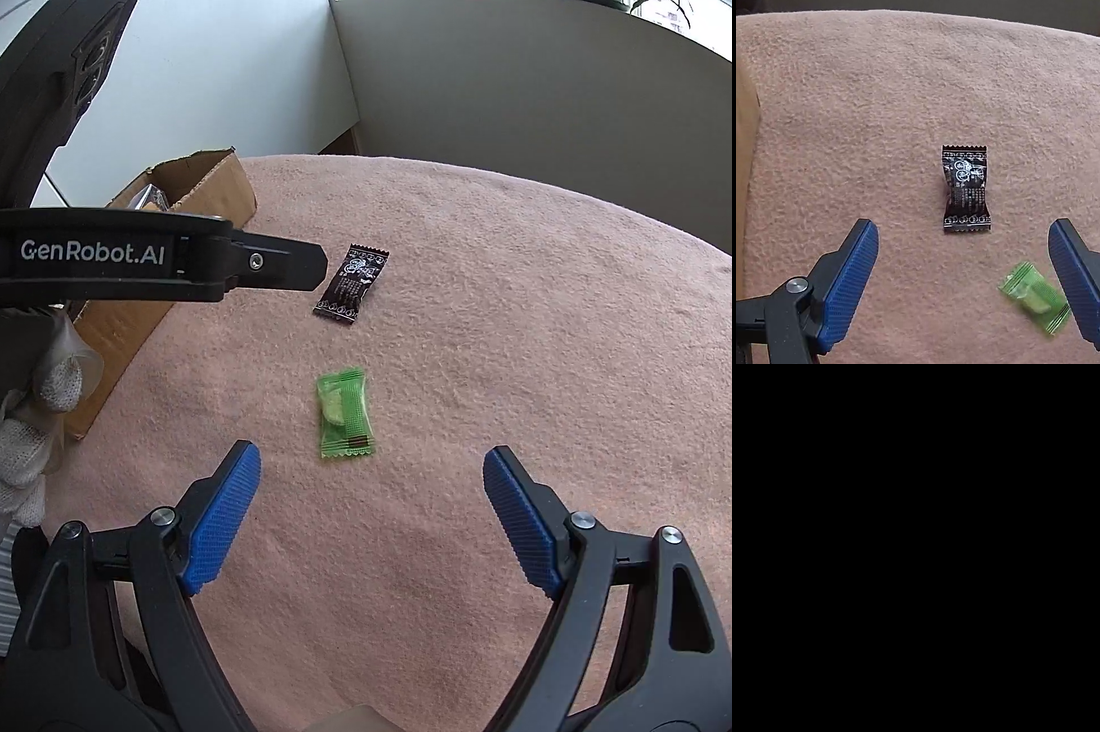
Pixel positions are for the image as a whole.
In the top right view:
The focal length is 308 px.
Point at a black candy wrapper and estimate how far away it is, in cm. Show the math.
Position in the image: (965, 189)
Edge pixels: (965, 146), (967, 231)
Size in pixels = √((967 − 965)² + (231 − 146)²) = 85 px
Real size ≈ 5.2 cm
Distance = focal length × real size / size in pixels = 308 × 5.2 / 85 = 18.8 cm
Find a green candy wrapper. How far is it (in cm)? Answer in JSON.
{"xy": [1033, 296], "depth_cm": 16.0}
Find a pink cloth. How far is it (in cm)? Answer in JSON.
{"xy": [1069, 121], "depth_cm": 23.5}
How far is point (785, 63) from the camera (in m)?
0.198
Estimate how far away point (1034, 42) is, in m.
0.271
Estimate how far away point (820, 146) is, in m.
0.177
